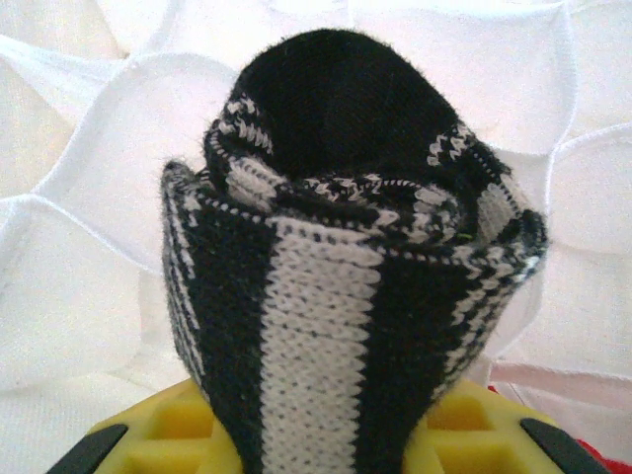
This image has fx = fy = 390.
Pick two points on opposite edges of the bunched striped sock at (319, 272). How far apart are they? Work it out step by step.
Physical size: about 6.0 cm
Edge pixels: (211, 406), (452, 109)
Size in the image = sqrt((452 - 211)^2 + (406 - 109)^2) = 382 px
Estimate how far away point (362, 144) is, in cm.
7.2
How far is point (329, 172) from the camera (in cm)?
7.4
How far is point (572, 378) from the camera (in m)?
0.171
